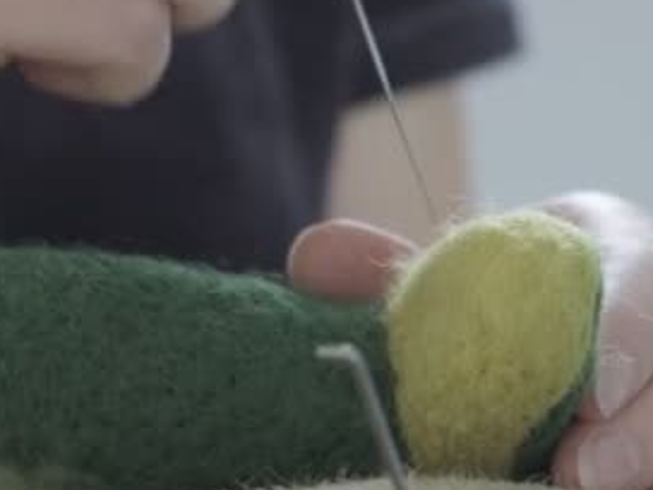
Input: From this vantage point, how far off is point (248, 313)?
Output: 416 millimeters
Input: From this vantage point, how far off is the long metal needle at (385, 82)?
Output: 490 millimeters
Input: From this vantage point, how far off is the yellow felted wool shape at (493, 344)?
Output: 408 millimeters
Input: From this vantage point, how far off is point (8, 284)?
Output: 408 millimeters
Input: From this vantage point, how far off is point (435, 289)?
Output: 418 millimeters
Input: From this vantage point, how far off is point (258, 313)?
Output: 417 millimeters
